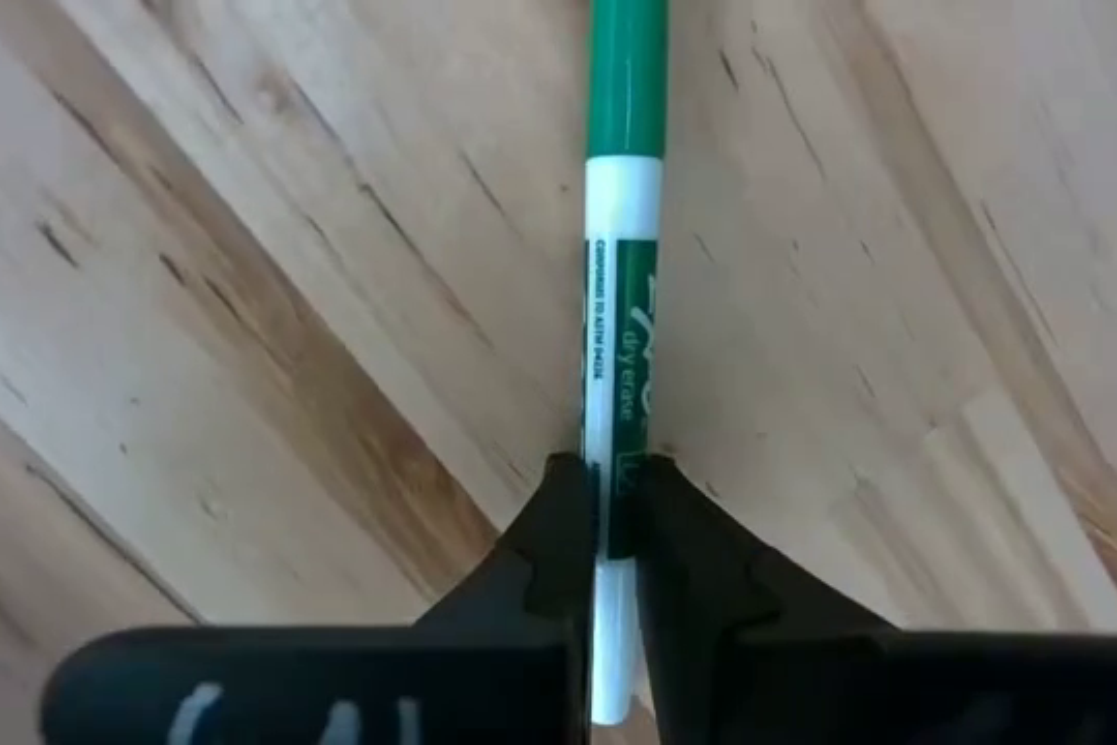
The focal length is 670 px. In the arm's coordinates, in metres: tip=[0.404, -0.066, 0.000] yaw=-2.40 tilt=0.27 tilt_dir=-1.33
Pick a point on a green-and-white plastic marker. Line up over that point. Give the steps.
Green-and-white plastic marker: at (627, 79)
Spot straight below the gripper: (622, 495)
Gap right in the picture ≈ -0.003 m
Gap up in the picture ≈ 0.060 m
Picture right, in the arm's axes = (cos(yaw), sin(yaw)) = (cos(-2.40), sin(-2.40)) = (-0.737, -0.675)
Picture up, in the arm's axes = (-sin(yaw), cos(yaw)) = (0.675, -0.737)
Move = gap right * picture right + gap up * picture up = -0.003 * (-0.737, -0.675) + 0.060 * (0.675, -0.737) = (0.043, -0.042) m
New position = tip + move = (0.404, -0.066) + (0.043, -0.042) = (0.447, -0.108) m
Distance to move = sqrt(0.043^2 + (-0.042)^2) = 0.060 m
Lined up already (within 0.02 m)? 0.060 >= 0.02, so no
